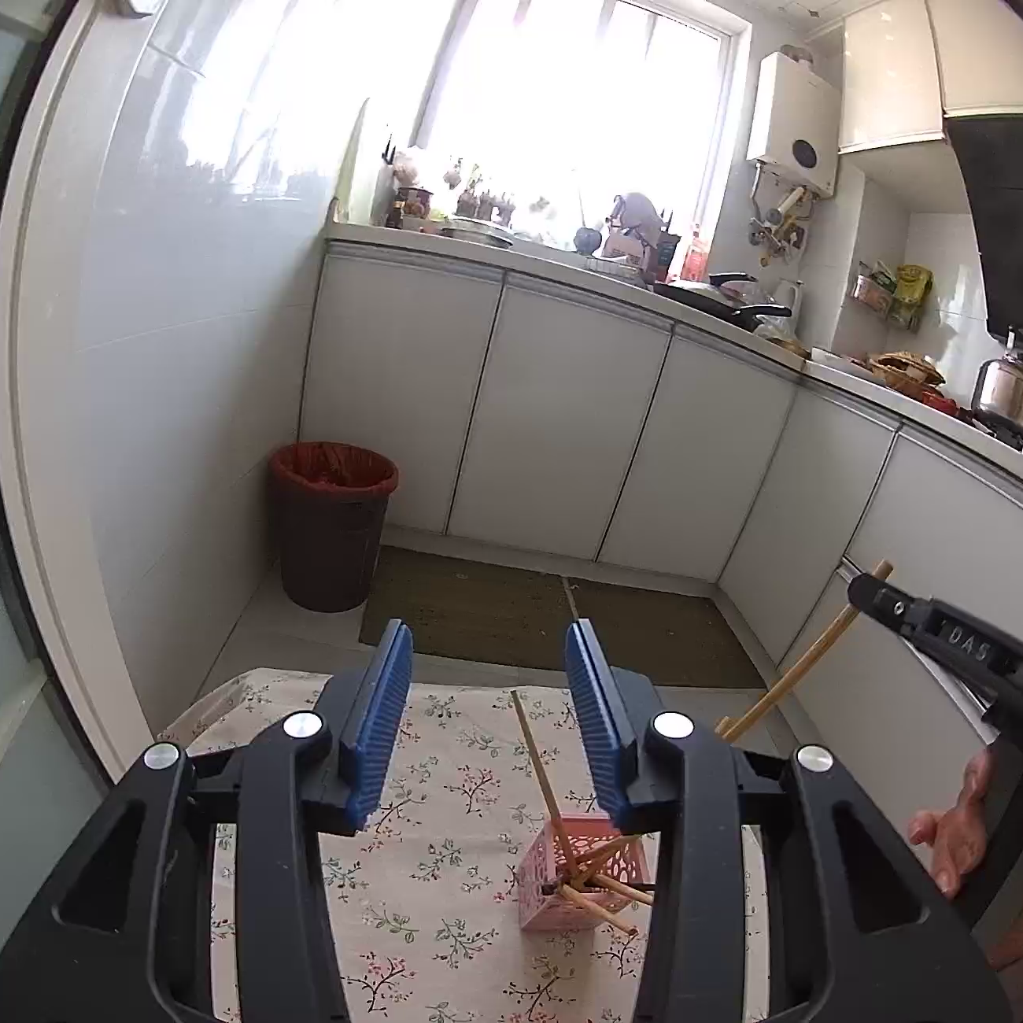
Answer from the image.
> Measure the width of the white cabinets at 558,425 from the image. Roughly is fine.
39 centimetres.
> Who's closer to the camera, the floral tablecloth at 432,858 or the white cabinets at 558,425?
The floral tablecloth.
